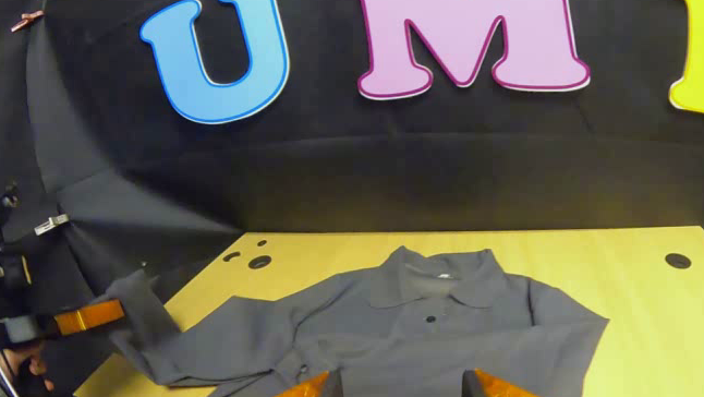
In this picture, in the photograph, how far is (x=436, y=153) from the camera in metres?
0.582

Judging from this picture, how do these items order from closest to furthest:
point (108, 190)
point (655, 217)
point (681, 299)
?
point (681, 299)
point (655, 217)
point (108, 190)

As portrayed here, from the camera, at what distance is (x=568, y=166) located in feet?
1.709

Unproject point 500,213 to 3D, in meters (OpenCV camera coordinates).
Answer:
(0.286, 0.029, 0.630)

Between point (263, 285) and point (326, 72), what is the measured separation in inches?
18.03

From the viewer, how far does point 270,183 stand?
0.722 meters

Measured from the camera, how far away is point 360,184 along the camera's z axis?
670mm

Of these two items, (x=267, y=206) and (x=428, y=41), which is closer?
(x=428, y=41)

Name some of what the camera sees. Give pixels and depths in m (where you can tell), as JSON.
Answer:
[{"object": "cuff", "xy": [140, 305]}, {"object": "grey button-up shirt", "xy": [432, 338], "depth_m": 0.428}]

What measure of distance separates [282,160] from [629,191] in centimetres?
67.3

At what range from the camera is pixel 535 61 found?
1.414 ft

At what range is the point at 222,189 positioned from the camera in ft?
2.496

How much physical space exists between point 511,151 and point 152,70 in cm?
70.0

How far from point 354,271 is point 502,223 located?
1.015ft

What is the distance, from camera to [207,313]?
1.926ft

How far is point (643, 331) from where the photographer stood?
1.050 ft

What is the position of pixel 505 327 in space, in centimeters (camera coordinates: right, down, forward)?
(20.5, 19.7, 41.0)

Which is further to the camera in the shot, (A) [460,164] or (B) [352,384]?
(A) [460,164]
